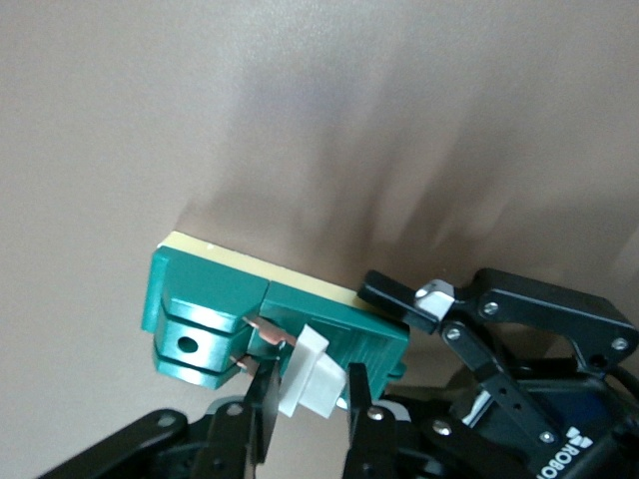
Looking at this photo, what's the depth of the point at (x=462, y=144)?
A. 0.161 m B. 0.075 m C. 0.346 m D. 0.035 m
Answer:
A.
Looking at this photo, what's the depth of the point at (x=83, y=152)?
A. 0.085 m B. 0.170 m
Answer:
B.
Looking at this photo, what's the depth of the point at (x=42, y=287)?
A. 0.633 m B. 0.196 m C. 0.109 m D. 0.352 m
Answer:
B.
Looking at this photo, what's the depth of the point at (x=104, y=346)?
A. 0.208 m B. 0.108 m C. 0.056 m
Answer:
A.
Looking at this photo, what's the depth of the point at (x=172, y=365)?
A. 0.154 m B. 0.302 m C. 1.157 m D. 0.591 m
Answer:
A.
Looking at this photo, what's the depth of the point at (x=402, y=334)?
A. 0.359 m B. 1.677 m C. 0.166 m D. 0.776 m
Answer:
C.
